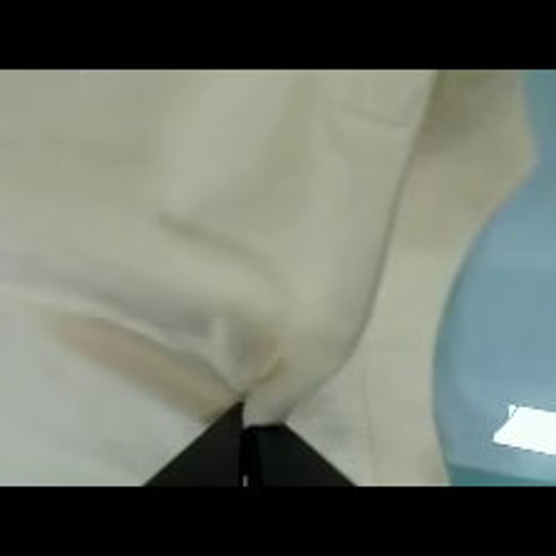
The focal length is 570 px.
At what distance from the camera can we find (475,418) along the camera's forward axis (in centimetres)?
21.3

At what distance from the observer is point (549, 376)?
0.638 ft

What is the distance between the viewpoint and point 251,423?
0.176 meters

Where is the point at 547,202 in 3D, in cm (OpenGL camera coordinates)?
(8.9, 3.1, -16.7)

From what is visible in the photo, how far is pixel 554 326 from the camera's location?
0.185m

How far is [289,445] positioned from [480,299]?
0.084 m

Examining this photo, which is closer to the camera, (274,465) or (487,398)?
(274,465)

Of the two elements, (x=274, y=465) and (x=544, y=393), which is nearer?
(x=274, y=465)

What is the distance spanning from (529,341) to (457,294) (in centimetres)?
2.9

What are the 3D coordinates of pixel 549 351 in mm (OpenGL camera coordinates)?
(102, -14, -190)

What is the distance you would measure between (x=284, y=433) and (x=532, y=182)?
10.2 centimetres

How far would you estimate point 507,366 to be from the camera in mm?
198

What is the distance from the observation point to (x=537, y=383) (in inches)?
7.77

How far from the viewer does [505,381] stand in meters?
0.201

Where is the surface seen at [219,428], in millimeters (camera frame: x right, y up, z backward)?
(-6, -35, -168)

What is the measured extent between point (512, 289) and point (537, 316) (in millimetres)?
12

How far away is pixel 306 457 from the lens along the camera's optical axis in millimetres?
147

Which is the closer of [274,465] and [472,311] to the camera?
[274,465]

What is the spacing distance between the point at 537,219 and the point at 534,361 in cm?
5.1

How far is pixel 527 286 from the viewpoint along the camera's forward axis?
0.181 m

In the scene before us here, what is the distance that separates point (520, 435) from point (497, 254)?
74 mm
